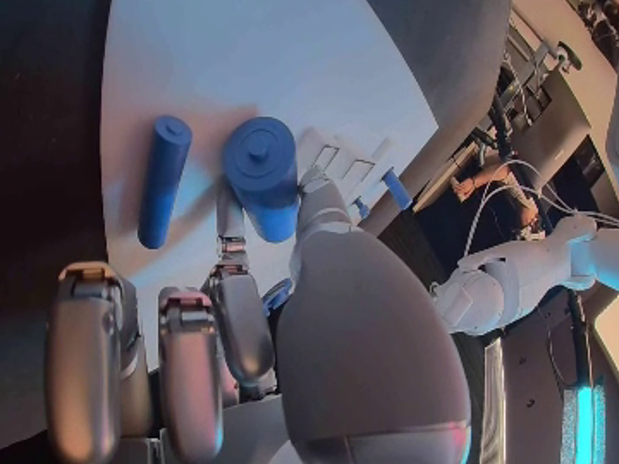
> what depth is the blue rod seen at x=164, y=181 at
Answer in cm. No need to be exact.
8
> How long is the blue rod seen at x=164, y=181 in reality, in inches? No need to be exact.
2
